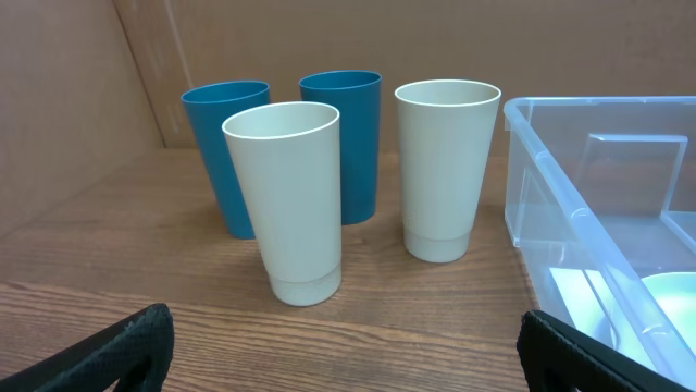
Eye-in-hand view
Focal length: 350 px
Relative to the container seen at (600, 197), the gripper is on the left.
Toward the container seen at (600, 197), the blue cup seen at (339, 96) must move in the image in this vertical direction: down.
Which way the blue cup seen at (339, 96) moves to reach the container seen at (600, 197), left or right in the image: right.
